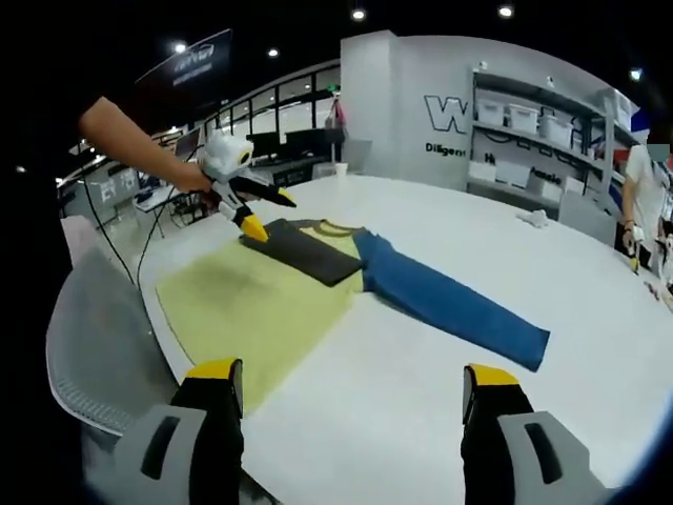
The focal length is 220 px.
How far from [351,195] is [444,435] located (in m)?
0.812

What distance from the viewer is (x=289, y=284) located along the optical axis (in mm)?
357

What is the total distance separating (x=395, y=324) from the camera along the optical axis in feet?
0.923

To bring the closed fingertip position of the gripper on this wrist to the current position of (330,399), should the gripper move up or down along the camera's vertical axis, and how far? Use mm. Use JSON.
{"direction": "down", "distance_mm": 81}

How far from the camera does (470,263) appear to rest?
15.99 inches

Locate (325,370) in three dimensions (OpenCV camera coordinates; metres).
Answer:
(-0.026, 0.118, 0.223)

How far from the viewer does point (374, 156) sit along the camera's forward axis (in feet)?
8.286

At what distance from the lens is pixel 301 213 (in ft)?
2.188

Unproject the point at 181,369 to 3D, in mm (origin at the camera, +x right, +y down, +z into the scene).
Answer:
(-214, 137, 199)

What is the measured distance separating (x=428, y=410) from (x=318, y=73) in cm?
447.3

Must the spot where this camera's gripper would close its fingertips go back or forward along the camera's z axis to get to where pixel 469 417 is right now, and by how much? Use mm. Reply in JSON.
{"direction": "back", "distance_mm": 63}

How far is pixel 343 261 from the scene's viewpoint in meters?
0.407

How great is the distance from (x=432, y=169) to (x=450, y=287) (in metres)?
2.554

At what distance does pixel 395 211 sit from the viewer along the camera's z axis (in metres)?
0.664

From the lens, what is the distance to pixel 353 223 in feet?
1.896

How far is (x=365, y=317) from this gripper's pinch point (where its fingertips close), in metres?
0.168

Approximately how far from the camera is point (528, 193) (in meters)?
1.492

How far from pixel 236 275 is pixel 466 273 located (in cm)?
43.2

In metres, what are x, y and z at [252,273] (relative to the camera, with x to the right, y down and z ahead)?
(-0.179, 0.019, 0.386)

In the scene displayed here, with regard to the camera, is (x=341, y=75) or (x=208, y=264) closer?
(x=208, y=264)

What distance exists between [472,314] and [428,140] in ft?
8.708

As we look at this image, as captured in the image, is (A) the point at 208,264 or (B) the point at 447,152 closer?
(A) the point at 208,264

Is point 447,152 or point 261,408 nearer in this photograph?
point 261,408

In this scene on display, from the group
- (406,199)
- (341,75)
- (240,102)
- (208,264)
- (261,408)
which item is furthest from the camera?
(240,102)

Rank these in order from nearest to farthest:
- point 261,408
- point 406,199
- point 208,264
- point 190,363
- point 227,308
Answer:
point 261,408, point 190,363, point 227,308, point 208,264, point 406,199

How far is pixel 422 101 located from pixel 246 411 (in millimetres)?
3000

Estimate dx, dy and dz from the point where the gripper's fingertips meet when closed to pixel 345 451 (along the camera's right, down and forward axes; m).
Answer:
(-0.015, 0.111, 0.016)
